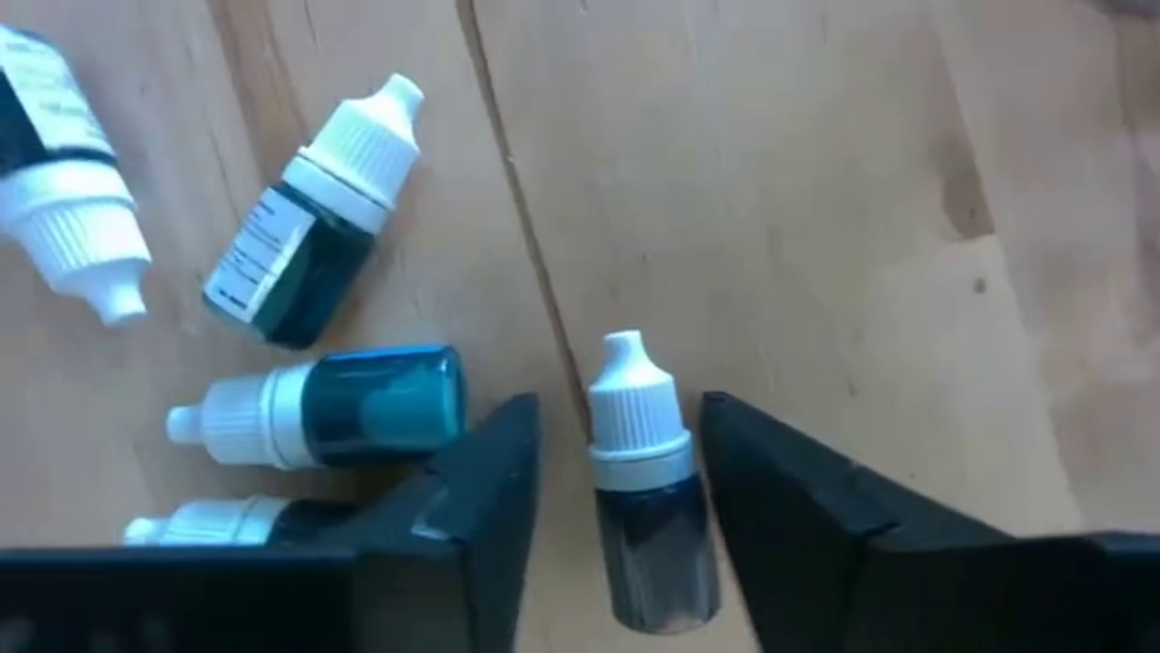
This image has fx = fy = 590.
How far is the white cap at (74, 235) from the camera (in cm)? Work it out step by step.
Physical size ≈ 2.3 cm
Edge pixels: (52, 164), (98, 313)
Apparent size = √((98 − 52)² + (313 − 164)²) = 156 px
Distance from the camera = focal length × physical size ÷ apparent size = 590 × 2.3 ÷ 156 = 8.7 cm
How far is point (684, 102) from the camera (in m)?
0.108
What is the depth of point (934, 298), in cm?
11.1
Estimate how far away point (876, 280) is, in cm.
11.1
